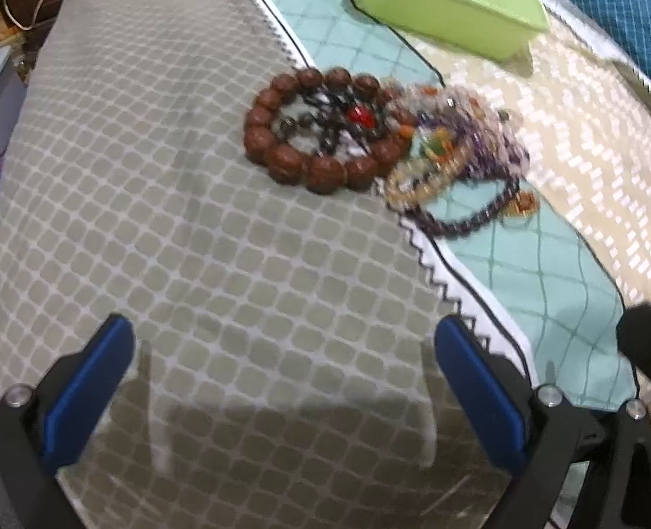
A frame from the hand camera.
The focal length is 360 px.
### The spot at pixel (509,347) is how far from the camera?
About 12.8 cm.

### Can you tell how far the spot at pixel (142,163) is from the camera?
About 15.9 cm.

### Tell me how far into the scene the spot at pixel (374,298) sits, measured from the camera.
About 14.4 cm.

